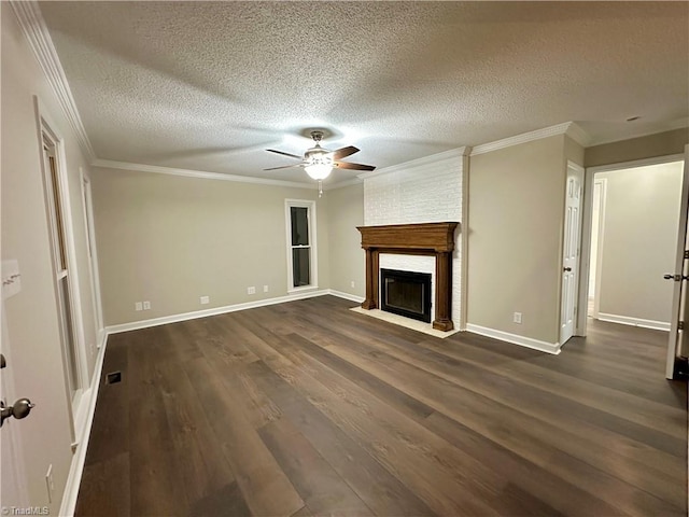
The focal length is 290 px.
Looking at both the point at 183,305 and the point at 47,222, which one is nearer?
the point at 47,222

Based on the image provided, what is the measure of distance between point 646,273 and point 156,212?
6.97 metres

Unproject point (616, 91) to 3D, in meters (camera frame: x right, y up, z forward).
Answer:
(2.07, 1.27, 2.21)

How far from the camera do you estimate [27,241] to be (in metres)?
1.28

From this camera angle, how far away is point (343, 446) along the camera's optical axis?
1892 mm

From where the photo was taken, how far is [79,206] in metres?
2.73

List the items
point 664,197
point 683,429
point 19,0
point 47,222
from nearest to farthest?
point 19,0, point 47,222, point 683,429, point 664,197

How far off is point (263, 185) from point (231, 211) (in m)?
0.78

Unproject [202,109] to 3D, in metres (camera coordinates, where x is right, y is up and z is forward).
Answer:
(-1.18, 1.25, 2.43)

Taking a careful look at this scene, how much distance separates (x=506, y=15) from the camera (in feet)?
4.76

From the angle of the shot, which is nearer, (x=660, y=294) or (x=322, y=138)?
(x=322, y=138)

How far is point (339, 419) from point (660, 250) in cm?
469

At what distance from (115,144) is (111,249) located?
60.0 inches

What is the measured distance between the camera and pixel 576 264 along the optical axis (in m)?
3.57

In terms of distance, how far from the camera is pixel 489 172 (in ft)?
11.9

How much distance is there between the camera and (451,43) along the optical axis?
1659mm

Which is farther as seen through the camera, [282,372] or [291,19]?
[282,372]

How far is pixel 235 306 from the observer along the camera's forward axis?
518 centimetres

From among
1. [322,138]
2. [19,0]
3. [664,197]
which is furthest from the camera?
[664,197]

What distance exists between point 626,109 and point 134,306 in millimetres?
6095

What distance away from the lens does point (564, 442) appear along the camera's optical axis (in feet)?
6.17

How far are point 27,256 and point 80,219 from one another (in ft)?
6.13

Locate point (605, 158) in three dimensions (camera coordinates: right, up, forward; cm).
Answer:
(304, 116, 339)
